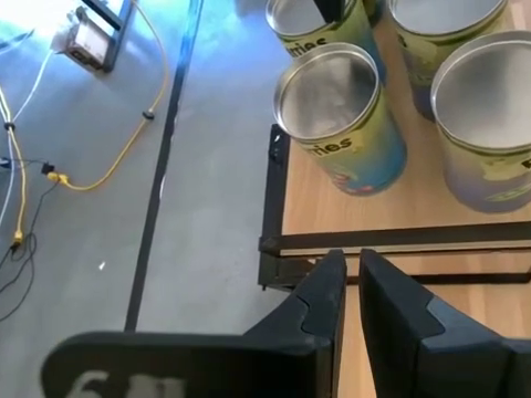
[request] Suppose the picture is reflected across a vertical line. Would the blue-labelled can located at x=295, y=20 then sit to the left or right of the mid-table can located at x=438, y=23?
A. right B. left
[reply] A
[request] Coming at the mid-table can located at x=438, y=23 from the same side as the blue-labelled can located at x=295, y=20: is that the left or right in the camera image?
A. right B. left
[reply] B
